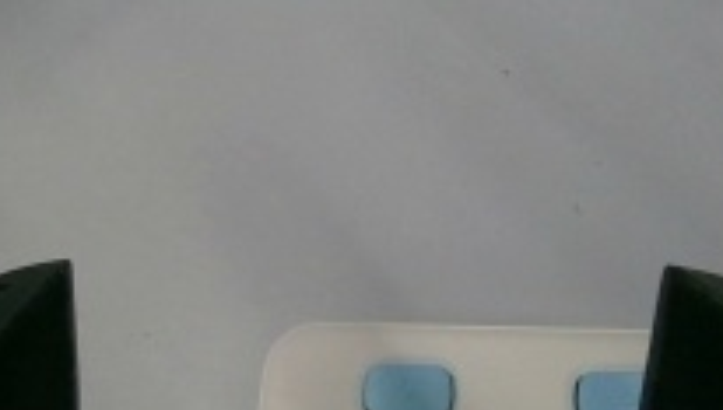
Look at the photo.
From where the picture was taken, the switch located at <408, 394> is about 15.8 centimetres away.
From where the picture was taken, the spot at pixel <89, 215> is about 22.9 centimetres away.
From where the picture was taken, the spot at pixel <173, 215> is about 22.3 centimetres away.
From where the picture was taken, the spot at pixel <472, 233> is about 20.5 centimetres away.
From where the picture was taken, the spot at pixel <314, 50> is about 24.3 centimetres away.
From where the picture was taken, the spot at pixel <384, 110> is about 22.8 centimetres away.
